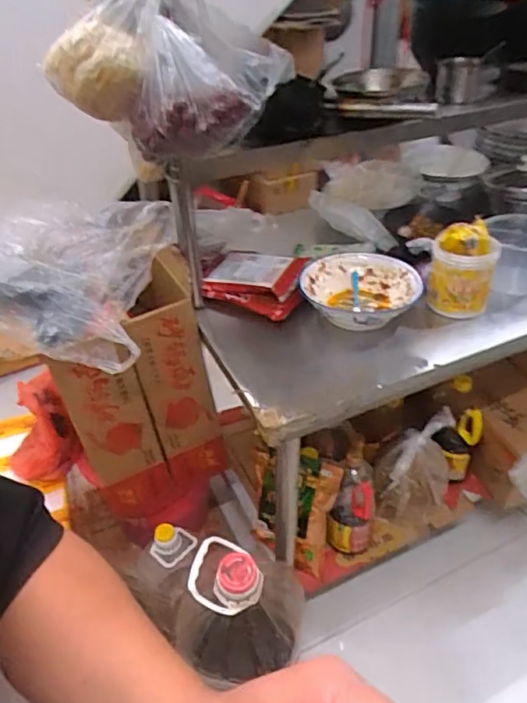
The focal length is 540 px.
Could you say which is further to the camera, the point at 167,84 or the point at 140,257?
the point at 140,257

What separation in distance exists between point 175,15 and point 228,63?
90mm

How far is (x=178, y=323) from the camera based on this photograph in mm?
1010

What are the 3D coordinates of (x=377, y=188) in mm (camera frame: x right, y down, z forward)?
(264, -376, 1261)

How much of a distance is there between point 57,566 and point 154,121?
0.598 metres

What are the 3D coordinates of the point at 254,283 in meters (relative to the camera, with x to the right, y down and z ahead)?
(-0.018, -0.135, 1.078)

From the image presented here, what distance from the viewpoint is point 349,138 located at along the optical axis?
3.414 feet

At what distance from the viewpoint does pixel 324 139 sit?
0.998 metres

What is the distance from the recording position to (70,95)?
0.737m

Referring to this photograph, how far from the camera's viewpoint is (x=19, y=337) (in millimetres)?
891

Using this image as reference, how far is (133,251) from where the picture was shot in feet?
3.325

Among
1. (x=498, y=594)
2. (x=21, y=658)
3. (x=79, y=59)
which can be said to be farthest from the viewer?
(x=498, y=594)

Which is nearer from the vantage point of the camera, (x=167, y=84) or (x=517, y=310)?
(x=167, y=84)

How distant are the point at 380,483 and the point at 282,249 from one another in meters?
0.607

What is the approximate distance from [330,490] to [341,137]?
2.398 ft

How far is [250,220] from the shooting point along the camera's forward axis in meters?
1.160

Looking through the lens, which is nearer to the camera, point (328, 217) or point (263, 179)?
point (328, 217)

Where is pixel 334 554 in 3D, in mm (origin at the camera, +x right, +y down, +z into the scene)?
(168, 483, 1296)

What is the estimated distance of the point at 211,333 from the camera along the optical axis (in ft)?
3.565

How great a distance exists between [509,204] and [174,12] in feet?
2.776

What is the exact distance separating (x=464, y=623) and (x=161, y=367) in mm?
1092

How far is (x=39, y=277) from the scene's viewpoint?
36.35 inches

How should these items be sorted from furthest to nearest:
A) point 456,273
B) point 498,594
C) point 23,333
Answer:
point 498,594
point 456,273
point 23,333
